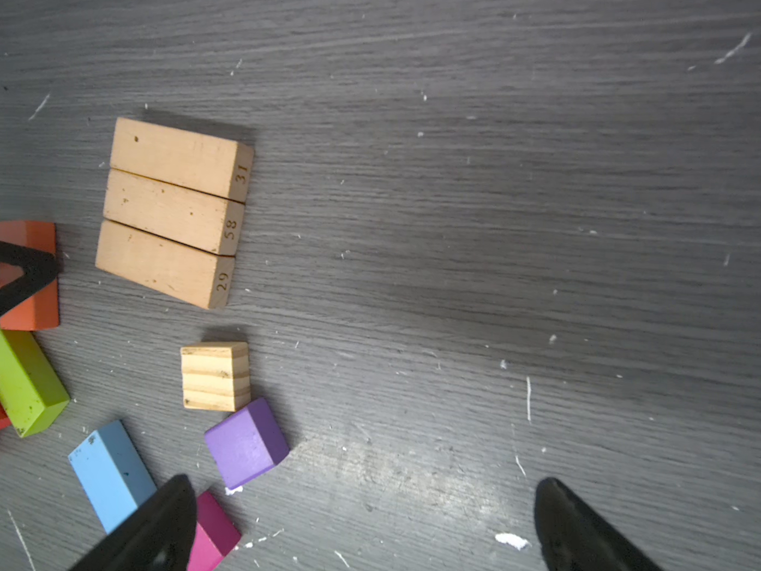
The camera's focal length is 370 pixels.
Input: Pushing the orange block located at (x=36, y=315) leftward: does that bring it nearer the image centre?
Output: No.
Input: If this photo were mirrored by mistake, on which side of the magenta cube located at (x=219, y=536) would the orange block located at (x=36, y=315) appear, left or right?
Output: Right.
